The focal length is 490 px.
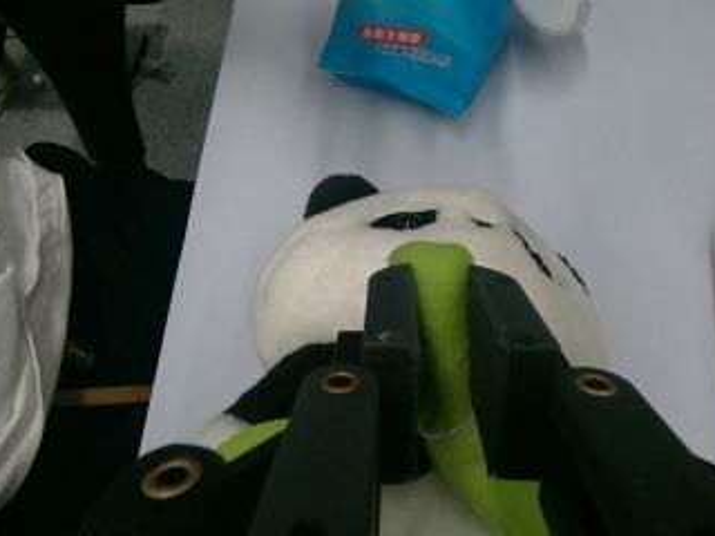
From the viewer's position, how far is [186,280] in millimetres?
299

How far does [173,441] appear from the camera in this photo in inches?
10.26

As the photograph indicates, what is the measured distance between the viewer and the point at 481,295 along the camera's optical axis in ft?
0.303

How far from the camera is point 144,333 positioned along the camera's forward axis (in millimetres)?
376

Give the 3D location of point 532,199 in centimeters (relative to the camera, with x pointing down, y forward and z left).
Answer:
(-4.6, 31.8, -11.8)

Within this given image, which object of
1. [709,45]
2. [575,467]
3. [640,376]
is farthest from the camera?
[709,45]

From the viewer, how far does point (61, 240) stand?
0.352 metres

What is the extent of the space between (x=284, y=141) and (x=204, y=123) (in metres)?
1.024

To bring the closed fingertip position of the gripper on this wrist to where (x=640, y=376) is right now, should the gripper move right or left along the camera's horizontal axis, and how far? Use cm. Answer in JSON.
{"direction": "right", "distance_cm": 14.2}

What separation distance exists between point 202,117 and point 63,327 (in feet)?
3.450

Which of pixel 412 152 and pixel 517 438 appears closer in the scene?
pixel 517 438

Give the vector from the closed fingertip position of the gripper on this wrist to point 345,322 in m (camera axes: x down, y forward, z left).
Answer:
(0.010, 0.038, 0.020)

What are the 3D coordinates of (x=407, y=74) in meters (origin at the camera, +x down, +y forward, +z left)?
(-0.133, 0.331, -0.035)

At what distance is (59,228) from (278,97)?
180mm

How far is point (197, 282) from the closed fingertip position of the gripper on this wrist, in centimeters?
21.7

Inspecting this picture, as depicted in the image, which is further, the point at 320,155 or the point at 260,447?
the point at 320,155

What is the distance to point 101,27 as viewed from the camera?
0.435m

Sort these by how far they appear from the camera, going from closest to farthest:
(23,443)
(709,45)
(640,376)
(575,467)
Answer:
(575,467), (640,376), (23,443), (709,45)

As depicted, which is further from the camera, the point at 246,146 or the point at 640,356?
the point at 246,146

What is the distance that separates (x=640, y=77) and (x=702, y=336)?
0.219 m

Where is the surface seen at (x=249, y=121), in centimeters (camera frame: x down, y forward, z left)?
(-10.6, 35.7, 7.8)

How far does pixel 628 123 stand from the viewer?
0.348m

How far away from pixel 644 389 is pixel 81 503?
1.199 ft

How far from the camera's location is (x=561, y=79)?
371 millimetres

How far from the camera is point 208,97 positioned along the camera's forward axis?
131.4 centimetres

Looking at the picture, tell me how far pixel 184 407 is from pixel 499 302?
0.727ft

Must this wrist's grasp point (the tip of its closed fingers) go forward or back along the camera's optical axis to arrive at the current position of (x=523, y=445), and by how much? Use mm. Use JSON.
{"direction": "back", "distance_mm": 37}
